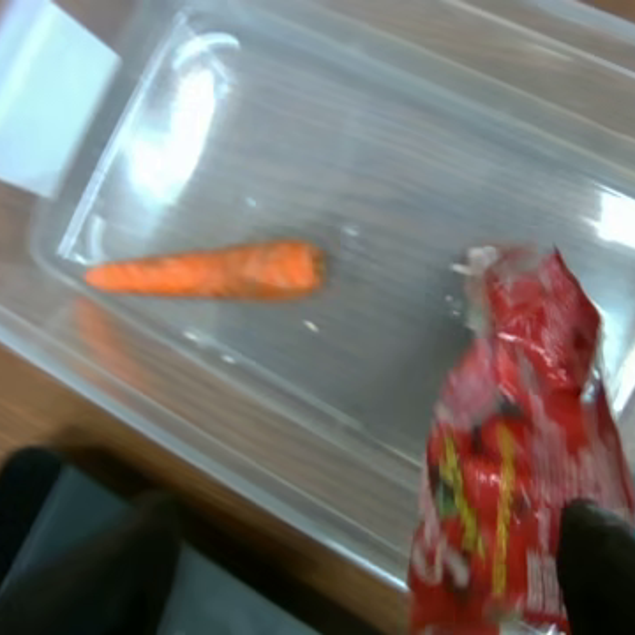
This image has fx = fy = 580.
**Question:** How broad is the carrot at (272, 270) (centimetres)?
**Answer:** 2.2 cm

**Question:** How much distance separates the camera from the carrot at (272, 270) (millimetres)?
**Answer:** 268 mm

